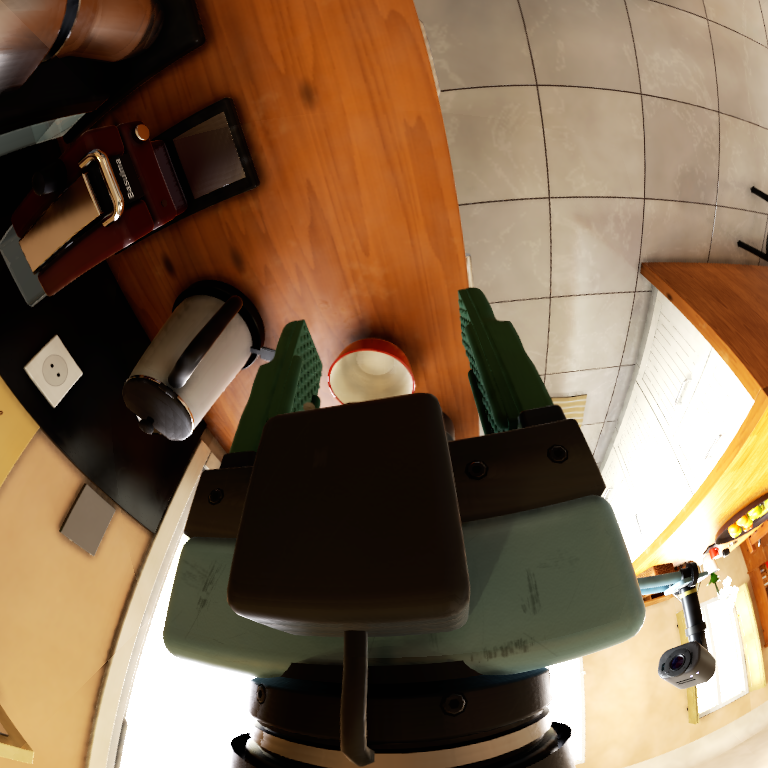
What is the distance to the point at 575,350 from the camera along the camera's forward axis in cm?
156.2

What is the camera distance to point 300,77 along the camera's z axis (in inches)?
11.88

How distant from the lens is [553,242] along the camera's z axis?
1230 millimetres

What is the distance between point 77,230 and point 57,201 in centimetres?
4.0

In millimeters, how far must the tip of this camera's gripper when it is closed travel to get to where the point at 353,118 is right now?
353

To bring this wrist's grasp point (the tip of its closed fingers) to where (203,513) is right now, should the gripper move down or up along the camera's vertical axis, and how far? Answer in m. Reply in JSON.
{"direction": "down", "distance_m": 0.056}

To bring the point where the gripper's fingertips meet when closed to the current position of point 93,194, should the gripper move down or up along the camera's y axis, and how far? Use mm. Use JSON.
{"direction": "up", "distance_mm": 133}

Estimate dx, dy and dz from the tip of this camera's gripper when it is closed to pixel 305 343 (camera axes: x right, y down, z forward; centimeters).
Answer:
(-3.5, 0.7, -0.9)

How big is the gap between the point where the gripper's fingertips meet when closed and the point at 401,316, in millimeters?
380

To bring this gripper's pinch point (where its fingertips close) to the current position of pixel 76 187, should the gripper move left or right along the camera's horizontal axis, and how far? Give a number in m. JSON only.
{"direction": "left", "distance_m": 0.261}

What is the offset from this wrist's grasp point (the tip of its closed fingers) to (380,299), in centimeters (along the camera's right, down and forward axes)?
(-0.6, -10.2, 35.5)

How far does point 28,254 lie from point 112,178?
0.179 metres

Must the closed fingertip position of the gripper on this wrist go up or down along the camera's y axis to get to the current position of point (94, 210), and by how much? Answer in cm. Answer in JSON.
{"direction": "up", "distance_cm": 12.1}

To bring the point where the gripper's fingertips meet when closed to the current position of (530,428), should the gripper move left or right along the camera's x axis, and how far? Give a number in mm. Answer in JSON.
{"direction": "right", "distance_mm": 32}

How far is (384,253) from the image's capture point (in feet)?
1.514

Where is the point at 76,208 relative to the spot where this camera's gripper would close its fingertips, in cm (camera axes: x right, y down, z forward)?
(-26.9, -12.8, 3.5)

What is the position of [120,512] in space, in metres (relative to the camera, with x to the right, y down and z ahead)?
(-0.484, 0.236, 0.482)

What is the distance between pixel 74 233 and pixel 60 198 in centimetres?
3.8

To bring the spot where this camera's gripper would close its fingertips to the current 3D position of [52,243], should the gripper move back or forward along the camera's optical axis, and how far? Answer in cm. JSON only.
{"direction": "forward", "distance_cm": 5.5}

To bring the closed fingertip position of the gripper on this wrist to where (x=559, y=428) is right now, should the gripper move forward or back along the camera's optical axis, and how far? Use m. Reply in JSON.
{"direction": "back", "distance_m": 0.086}
